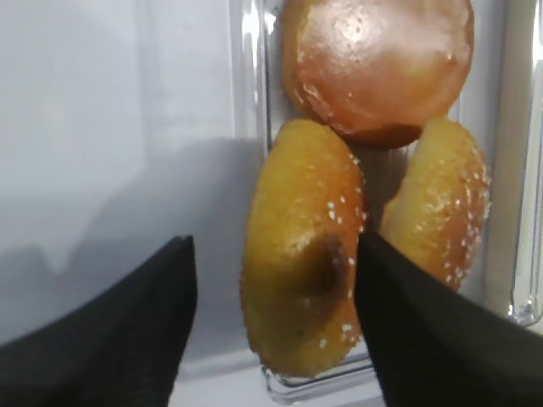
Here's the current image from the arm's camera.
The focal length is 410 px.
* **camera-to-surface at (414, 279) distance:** 0.090 metres
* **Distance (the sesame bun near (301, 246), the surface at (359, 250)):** 0.016 metres
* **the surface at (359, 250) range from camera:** 0.117 metres
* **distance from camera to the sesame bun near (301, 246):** 0.121 metres
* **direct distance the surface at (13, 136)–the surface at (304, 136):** 0.114 metres
